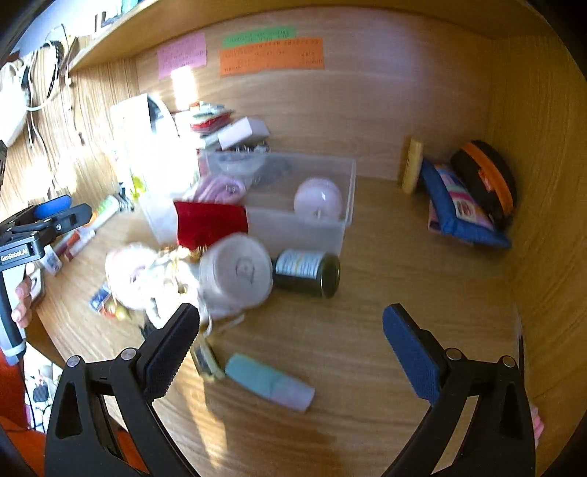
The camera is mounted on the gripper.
1. Need to know how much deeper the surface at (282, 144) is than the surface at (183, 300). Report lengths in centimetres.
23.9
2. Report the depth value at the surface at (396, 159). Report lengths in centimetres.
38.7
3. what is distance of the surface at (219, 360) to the camera
Report lengths in centimetres.
17.2
4. Guess how far the surface at (358, 263) is from the lens. Report lengths in centimetres.
25.4
5. How far away does the surface at (479, 234) sit from the point where this was shot in centimetres?
21.9
